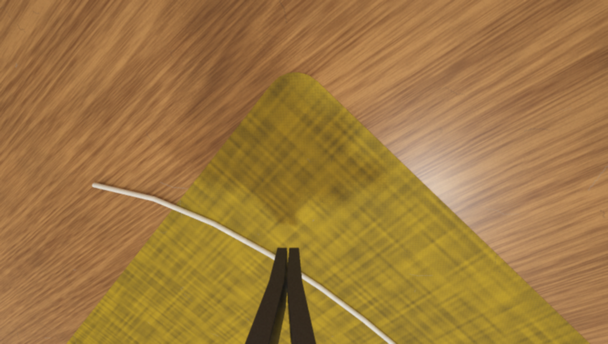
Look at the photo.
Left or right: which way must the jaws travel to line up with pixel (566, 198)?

Right.

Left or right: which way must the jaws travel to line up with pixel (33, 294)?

Left.

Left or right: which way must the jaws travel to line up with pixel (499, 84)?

Right.

